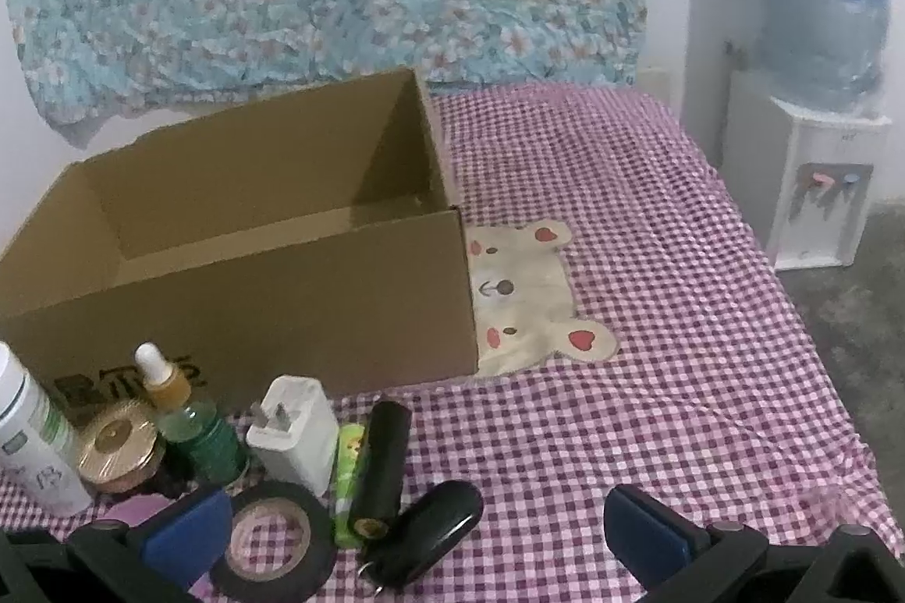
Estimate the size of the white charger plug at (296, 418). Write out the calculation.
Real size ≈ 5.2 cm
Endpoints: (283, 480), (306, 377)
Size in pixels = √((306 - 283)² + (480 - 377)²) = 106 px
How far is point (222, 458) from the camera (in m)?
0.286
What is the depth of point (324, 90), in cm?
40.4
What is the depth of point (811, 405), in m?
0.272
